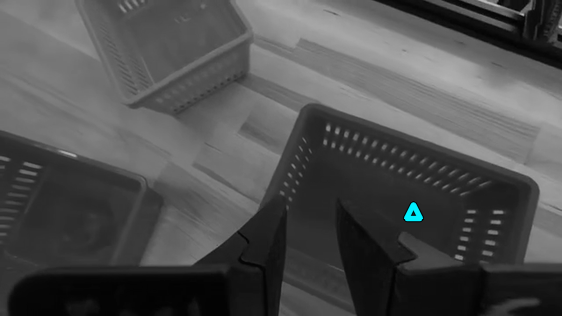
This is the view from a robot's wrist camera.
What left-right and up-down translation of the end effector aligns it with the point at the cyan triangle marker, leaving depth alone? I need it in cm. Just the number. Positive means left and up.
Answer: [-9.2, -6.4]
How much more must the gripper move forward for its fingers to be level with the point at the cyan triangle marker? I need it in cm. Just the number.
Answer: 10.4
